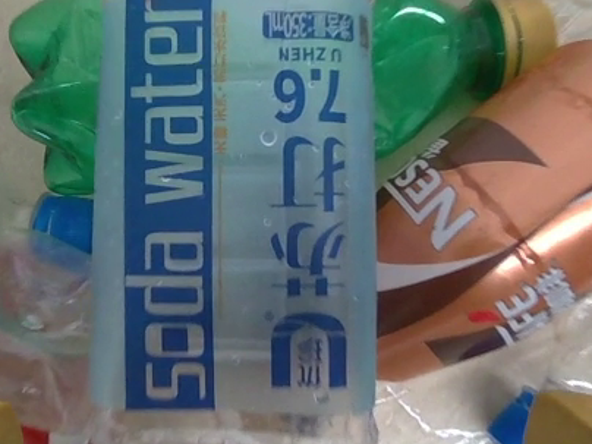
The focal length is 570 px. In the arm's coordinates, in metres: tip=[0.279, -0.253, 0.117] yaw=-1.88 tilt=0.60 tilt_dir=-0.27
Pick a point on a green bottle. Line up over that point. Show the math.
Green bottle: at (431, 56)
Spot straight below the gripper: (269, 414)
Gap right in the picture ≈ 0.046 m
Gap up in the picture ≈ 0.091 m
Picture right, in the arm's axes = (cos(yaw), sin(yaw)) = (cos(-1.88), sin(-1.88)) = (-0.304, -0.953)
Picture up, in the arm's axes = (-sin(yaw), cos(yaw)) = (0.953, -0.304)
Move = gap right × picture right + gap up × picture up = 0.046 × (-0.304, -0.953) + 0.091 × (0.953, -0.304) = (0.073, -0.072) m
Target = tip + move = (0.279, -0.253) + (0.073, -0.072) = (0.352, -0.325) m
Length of the move = √(0.073² + (-0.072)²) = 0.103 m
Already lined up (within 0.02 m)? 0.103 ≥ 0.02, so no
